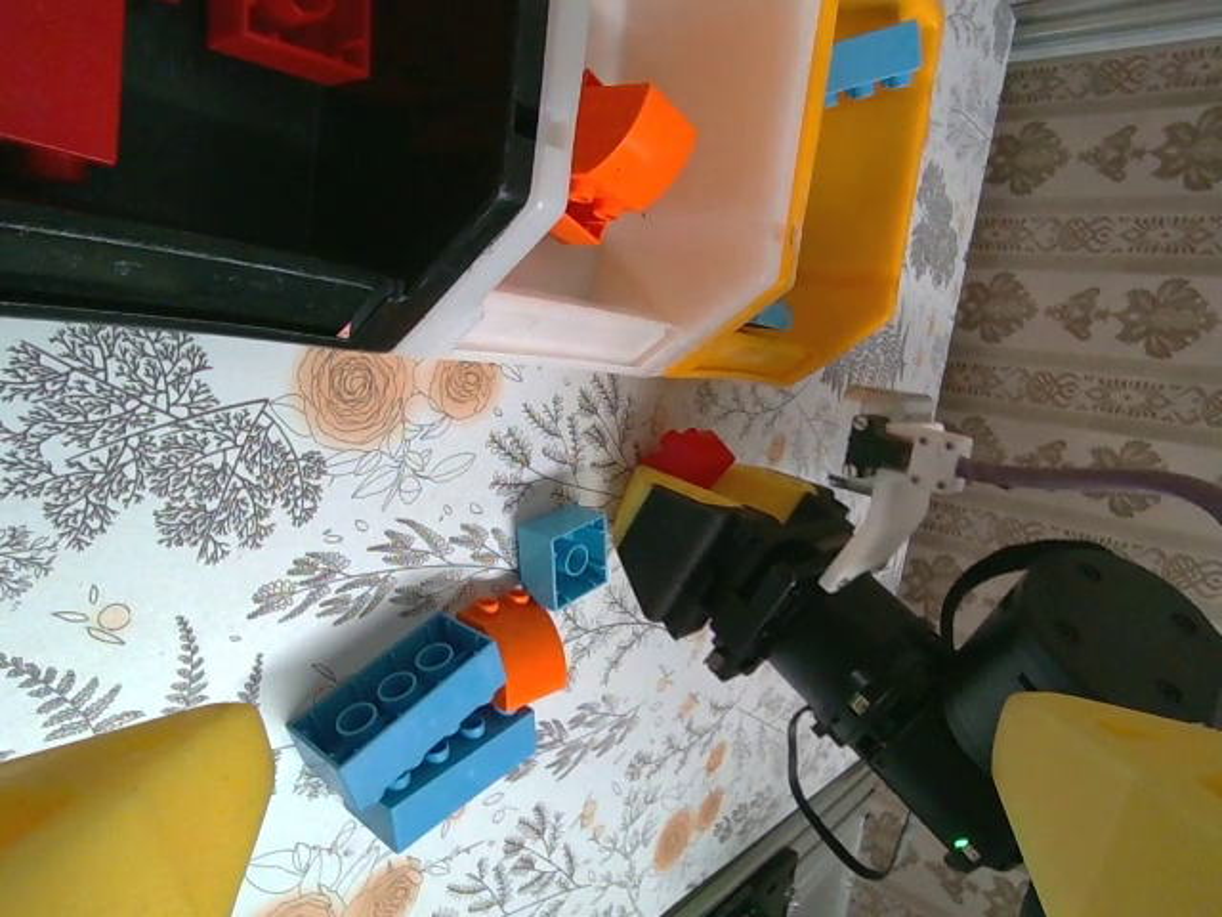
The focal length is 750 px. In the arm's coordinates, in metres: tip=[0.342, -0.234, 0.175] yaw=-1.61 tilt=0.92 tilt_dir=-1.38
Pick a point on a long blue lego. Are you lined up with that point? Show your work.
Long blue lego: at (375, 726)
Going straight down, the gripper lands at: (143, 499)
Offset right in the picture ≈ 0.044 m
Offset up in the picture ≈ -0.083 m
Picture right, in the arm's axes = (cos(yaw), sin(yaw)) = (cos(-1.61), sin(-1.61)) = (-0.039, -0.999)
Picture up, in the arm's axes = (-sin(yaw), cos(yaw)) = (0.999, -0.039)
Move = offset right × picture right + offset up × picture up = 0.044 × (-0.039, -0.999) + (-0.083) × (0.999, -0.039) = (-0.085, -0.041) m
Target = tip + move = (0.342, -0.234) + (-0.085, -0.041) = (0.257, -0.275) m
Length of the move = √((-0.085)² + (-0.041)²) = 0.094 m
Lined up (within 0.02 m)? 0.094 ≥ 0.02, so no
